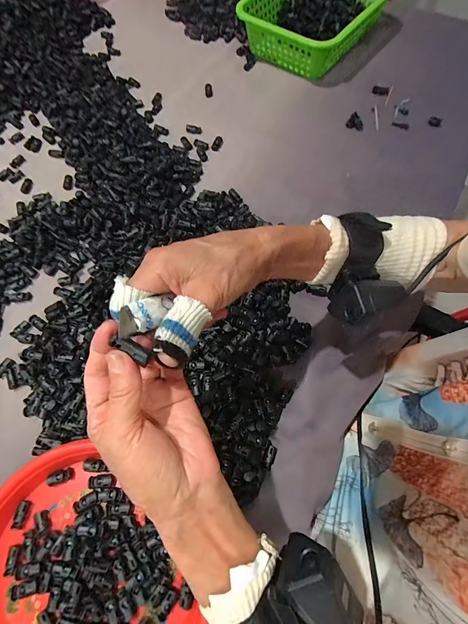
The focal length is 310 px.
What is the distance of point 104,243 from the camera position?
1.538ft

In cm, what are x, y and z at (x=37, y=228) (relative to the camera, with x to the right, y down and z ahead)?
(-29.7, -12.7, 46.2)

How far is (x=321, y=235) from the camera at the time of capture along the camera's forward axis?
244mm

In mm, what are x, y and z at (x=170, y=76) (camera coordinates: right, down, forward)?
(-135, -496, 653)

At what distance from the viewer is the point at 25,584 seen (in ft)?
1.03

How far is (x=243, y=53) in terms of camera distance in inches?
25.54

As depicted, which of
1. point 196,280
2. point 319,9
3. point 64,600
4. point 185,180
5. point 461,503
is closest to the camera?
point 196,280

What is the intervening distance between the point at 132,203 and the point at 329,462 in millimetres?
437

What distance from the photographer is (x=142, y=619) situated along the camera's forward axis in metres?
0.30

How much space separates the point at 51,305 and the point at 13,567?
0.30m

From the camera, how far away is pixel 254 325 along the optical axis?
41.8cm

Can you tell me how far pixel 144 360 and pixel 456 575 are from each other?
228 millimetres

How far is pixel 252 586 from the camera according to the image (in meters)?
0.19

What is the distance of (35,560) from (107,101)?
714mm

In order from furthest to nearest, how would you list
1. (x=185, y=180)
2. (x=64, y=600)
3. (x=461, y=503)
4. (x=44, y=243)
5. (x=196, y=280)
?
(x=185, y=180), (x=44, y=243), (x=64, y=600), (x=461, y=503), (x=196, y=280)

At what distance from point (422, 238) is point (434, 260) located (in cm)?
2.6

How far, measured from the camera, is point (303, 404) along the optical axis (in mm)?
375

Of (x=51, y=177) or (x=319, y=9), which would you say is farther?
(x=319, y=9)

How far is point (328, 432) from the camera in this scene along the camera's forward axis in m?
0.35

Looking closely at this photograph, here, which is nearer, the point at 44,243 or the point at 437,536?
the point at 437,536

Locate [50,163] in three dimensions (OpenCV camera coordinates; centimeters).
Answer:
(-33.1, -26.7, 55.0)

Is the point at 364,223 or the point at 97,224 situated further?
the point at 97,224

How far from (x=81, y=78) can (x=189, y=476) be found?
2.495ft
